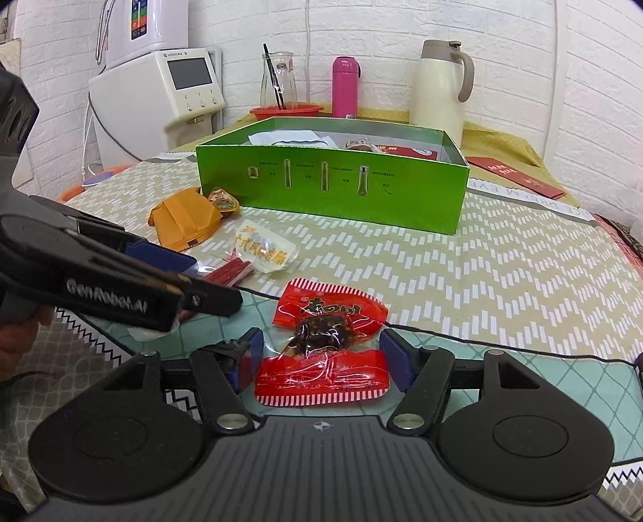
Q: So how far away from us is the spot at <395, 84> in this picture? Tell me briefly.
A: About 65.4 centimetres from the camera.
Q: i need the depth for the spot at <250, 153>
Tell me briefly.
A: Close to 27.4 centimetres.
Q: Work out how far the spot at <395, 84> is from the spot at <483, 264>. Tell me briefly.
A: About 62.5 centimetres, straight-line.
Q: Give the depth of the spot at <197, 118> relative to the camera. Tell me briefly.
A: Looks like 73.5 centimetres.
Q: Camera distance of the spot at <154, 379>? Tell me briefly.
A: Roughly 6.6 centimetres from the viewpoint.
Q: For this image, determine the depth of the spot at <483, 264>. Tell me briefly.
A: About 22.6 centimetres from the camera.
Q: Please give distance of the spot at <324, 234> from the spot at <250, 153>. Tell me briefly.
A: 11.0 centimetres or so.
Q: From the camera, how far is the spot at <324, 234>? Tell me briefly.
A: Close to 26.3 centimetres.
